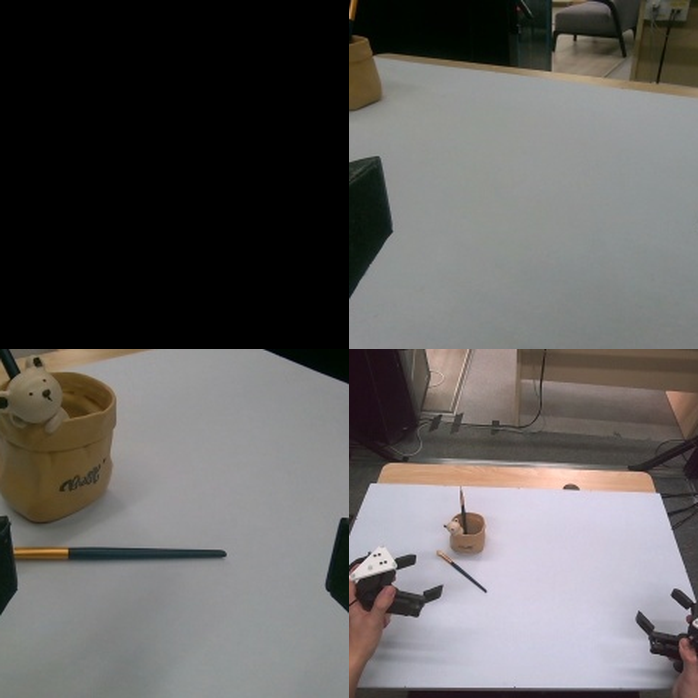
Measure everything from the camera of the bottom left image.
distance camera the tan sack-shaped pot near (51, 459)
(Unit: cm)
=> around 18.2 centimetres
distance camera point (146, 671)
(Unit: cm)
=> around 16.6 centimetres
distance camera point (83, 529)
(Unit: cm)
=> around 22.1 centimetres
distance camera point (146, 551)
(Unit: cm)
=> around 21.5 centimetres
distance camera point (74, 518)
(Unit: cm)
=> around 22.6 centimetres
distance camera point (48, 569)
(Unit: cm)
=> around 19.3 centimetres
